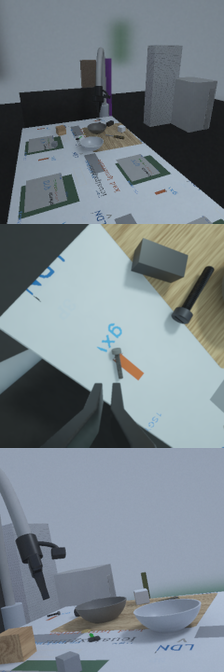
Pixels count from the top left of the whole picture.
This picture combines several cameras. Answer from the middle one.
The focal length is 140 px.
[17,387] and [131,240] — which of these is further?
[17,387]

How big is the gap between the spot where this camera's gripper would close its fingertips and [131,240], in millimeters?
167

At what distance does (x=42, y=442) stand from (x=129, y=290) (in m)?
0.466

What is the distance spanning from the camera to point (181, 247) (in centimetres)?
17.0

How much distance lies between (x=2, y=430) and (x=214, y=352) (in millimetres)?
491

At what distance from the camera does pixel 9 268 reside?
0.883 metres

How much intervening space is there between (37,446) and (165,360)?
0.417 meters

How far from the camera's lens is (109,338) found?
16.1cm

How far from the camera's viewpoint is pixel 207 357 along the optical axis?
194 mm

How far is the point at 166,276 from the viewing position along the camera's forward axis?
0.512 ft

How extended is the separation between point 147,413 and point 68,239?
1123 mm

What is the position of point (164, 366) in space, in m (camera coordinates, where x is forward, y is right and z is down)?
(0.180, 0.071, 0.041)

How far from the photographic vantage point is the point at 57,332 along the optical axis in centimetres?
14.9

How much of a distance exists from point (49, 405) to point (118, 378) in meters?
0.492

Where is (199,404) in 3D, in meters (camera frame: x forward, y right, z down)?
(0.198, 0.133, 0.104)

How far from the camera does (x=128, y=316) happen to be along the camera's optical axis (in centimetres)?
16.4

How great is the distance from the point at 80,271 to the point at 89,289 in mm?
20

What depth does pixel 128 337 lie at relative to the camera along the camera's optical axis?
166 millimetres

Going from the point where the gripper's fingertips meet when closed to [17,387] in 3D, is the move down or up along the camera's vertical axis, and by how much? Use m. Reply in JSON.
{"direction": "down", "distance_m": 0.136}

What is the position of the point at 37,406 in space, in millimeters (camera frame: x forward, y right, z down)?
(489, -258, 248)

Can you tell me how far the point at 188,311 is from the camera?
154 millimetres
